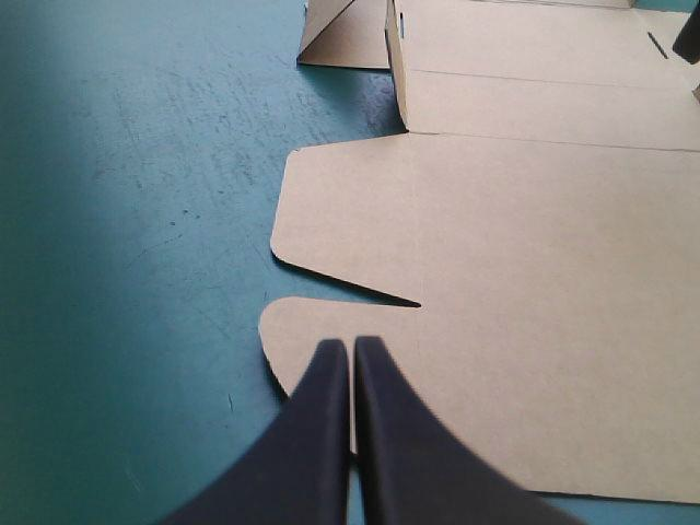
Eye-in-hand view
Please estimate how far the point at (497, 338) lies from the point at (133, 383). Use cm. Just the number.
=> 20.4
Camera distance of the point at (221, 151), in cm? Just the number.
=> 41.4
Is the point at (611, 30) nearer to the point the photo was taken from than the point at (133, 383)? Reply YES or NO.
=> NO
